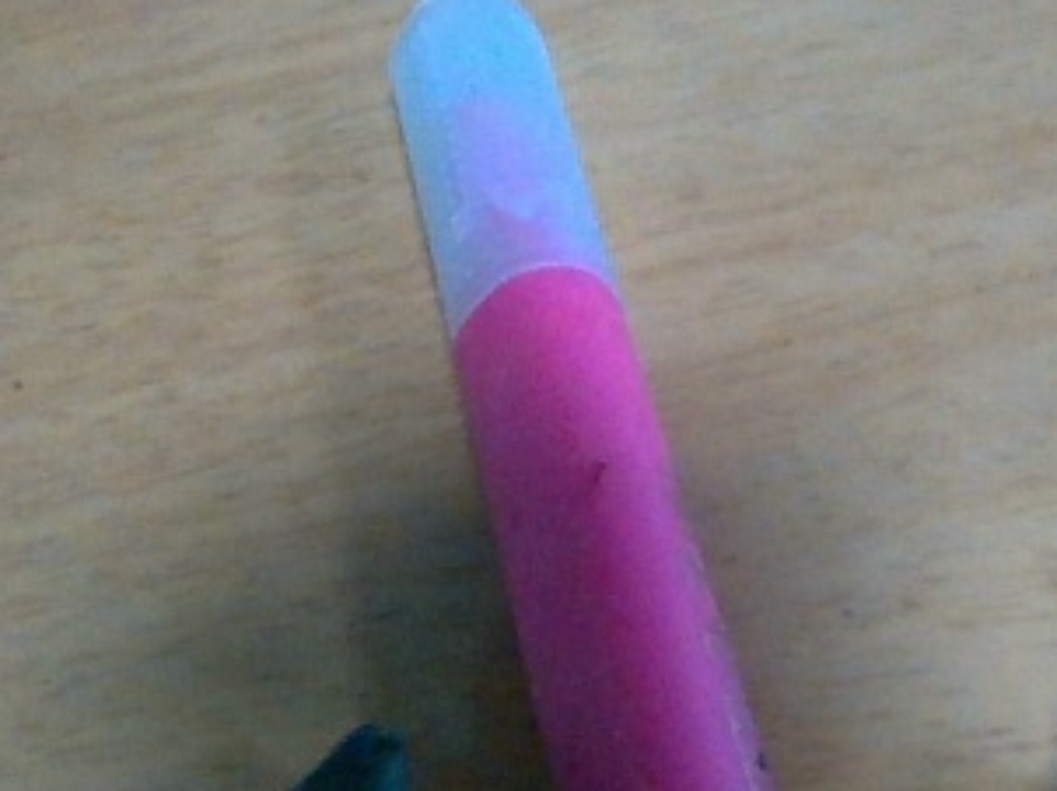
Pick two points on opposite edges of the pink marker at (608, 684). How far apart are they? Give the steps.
Actual span ≈ 1.5 cm
Opposite edges: (535, 707), (730, 648)
Span in the image = √((730 − 535)² + (707 − 648)²) = 204 px
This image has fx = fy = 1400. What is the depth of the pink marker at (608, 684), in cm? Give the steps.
Depth = focal length × actual span / span in the image = 1400 × 1.5 / 204 = 10.3 cm
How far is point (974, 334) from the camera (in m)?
0.128
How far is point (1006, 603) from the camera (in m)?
0.115
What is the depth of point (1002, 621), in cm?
11.4
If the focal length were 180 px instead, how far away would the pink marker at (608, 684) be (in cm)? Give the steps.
Depth = focal length × actual span / span in the image = 180 × 1.5 / 204 = 1.3 cm
